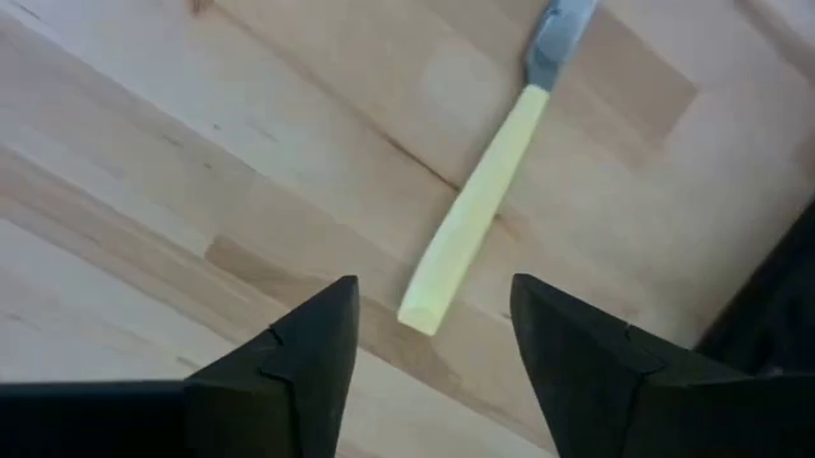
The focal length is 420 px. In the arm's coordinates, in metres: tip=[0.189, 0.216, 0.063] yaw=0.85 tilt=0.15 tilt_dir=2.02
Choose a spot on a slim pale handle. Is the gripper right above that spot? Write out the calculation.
Slim pale handle: at (453, 247)
Going straight down, the gripper lands at: (421, 233)
Offset right in the picture ≈ 0.012 m
Offset up in the picture ≈ -0.005 m
Picture right, in the arm's axes = (cos(yaw), sin(yaw)) = (cos(0.85), sin(0.85)) = (0.660, 0.751)
Picture up, in the arm's axes = (-sin(yaw), cos(yaw)) = (-0.751, 0.660)
Move = offset right × picture right + offset up × picture up = 0.012 × (0.660, 0.751) + (-0.005) × (-0.751, 0.660) = (0.012, 0.006) m
Target = tip + move = (0.189, 0.216) + (0.012, 0.006) = (0.201, 0.222) m
Distance to move = √(0.012² + 0.006²) = 0.013 m
Lined up (within 0.02 m)? 0.013 < 0.02, so yes
